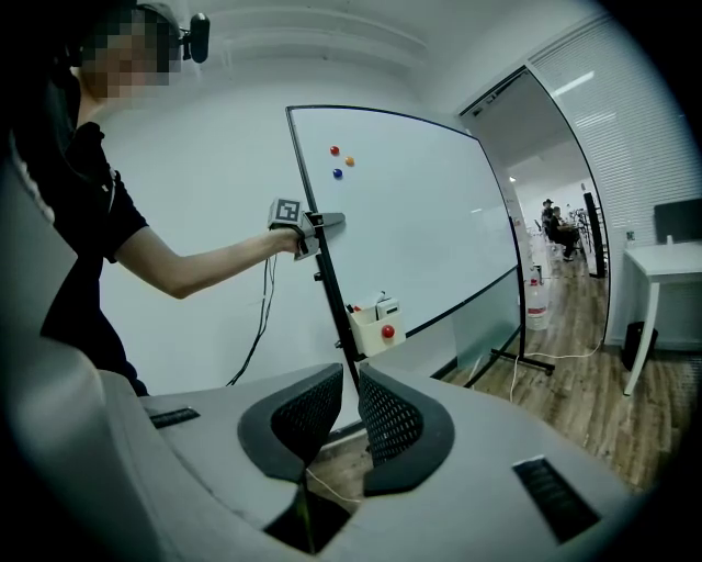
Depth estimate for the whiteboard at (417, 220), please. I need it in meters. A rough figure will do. 0.56 m
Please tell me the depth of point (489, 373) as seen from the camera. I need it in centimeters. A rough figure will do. 102 cm
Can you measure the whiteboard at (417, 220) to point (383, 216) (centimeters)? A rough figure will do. 14 cm
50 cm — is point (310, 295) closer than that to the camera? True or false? false
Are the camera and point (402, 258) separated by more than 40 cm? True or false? true
